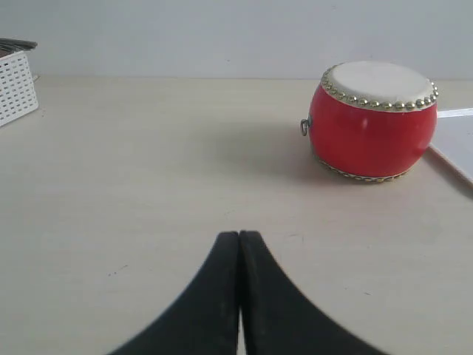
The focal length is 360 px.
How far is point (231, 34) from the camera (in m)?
0.620
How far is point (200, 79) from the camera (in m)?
0.671
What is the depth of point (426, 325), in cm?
28.2
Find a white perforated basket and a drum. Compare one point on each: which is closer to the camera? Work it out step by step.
White perforated basket: pixel (15, 85), depth ≈ 51.7 cm
Drum: pixel (371, 121), depth ≈ 36.9 cm
Compare the depths: 36.9 < 51.7
Answer: drum
